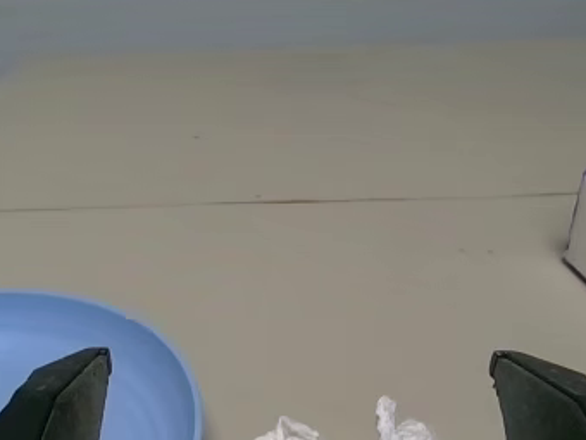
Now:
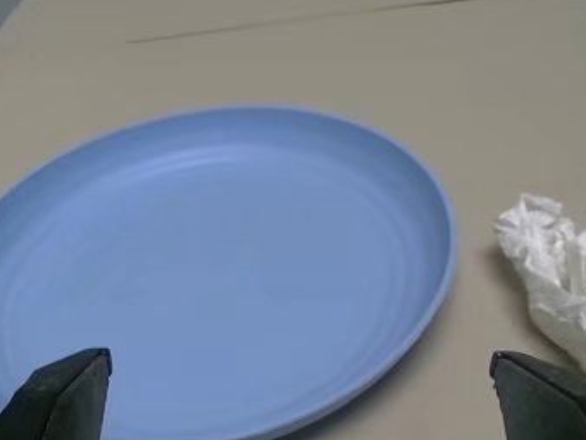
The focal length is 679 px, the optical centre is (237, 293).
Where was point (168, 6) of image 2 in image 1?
[22, 179]
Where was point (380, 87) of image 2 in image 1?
[196, 280]
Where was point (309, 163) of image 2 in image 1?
hidden
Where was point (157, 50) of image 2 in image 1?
out of view
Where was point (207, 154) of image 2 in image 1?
out of view
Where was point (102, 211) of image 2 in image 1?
out of view
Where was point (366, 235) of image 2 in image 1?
out of view
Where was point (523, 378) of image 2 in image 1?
on the gripper
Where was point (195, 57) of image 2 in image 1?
[26, 233]
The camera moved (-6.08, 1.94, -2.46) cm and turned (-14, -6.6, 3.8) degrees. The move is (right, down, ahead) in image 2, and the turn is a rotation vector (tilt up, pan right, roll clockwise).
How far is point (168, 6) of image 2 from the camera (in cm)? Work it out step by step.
Same point in image 1: (22, 179)
Lens distortion: small
Without the rotation = (22, 179) rotated by (14, 6.6, -3.8) degrees = (81, 17)
Parallax in x = 81 - 168 = -87 px
Pixels from centre = 81 - 237 = -156 px
Depth = (focal length * move right - pixels from centre * move ahead) / parallax = (679 * (-6.08) - (-156) * (-2.46)) / (-87) = (-4128.32 - 383.76) / (-87) = -4512.08 / (-87) = 51.9 cm
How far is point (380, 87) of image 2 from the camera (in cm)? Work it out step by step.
Same point in image 1: (196, 280)
Lens distortion: small
Without the rotation = (196, 280) rotated by (14, 6.6, -3.8) degrees = (268, 110)
Parallax in x = 268 - 380 = -112 px
Pixels from centre = 268 - 237 = 31 px
Depth = (focal length * move right - pixels from centre * move ahead) / parallax = (679 * (-6.08) - 31 * (-2.46)) / (-112) = (-4128.32 - (-76.26)) / (-112) = -4052.06 / (-112) = 36.2 cm
